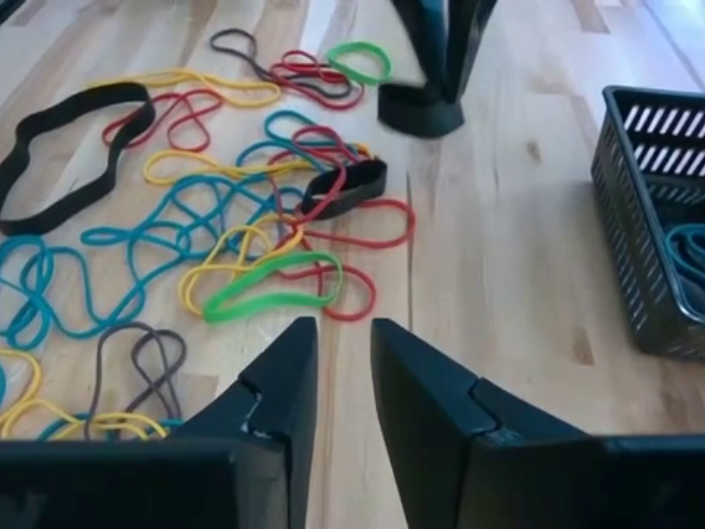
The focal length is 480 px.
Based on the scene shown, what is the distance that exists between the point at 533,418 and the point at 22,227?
284 mm

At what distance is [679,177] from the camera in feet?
1.01

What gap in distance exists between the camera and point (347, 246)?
27.0cm

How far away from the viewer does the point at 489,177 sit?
0.31 meters

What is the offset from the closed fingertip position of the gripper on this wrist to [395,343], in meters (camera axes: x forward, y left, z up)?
(-0.017, -0.008, 0.003)

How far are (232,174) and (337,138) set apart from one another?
0.239 feet

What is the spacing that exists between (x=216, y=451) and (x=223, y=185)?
27.4cm

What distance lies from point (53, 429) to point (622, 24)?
20.50 inches

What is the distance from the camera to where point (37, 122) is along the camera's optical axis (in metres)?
0.31

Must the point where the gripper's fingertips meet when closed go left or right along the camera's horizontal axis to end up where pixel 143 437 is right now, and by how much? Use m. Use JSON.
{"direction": "left", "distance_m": 0.088}

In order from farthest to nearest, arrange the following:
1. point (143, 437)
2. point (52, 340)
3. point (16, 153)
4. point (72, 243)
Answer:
point (16, 153)
point (72, 243)
point (52, 340)
point (143, 437)

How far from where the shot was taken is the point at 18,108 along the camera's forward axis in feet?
1.08

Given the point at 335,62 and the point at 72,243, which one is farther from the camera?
the point at 335,62

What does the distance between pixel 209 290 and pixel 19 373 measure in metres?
0.10

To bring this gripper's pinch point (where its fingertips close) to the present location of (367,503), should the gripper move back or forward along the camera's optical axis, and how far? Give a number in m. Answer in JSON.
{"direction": "forward", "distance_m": 0.081}

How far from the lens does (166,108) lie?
13.27 inches

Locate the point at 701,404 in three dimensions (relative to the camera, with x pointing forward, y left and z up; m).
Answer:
(0.227, -0.154, -0.062)

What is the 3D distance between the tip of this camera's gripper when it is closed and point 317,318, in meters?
0.13

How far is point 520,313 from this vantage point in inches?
9.83

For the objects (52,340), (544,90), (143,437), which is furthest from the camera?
(544,90)

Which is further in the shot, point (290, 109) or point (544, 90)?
point (544, 90)

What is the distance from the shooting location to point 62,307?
0.766ft

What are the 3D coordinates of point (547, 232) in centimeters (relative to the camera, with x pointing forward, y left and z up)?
(28.5, -11.0, 1.8)

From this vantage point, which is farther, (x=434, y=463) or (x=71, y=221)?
(x=71, y=221)

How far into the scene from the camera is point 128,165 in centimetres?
29.9

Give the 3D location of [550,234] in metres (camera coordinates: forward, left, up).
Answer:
(0.284, -0.112, 0.017)

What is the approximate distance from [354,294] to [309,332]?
0.510ft
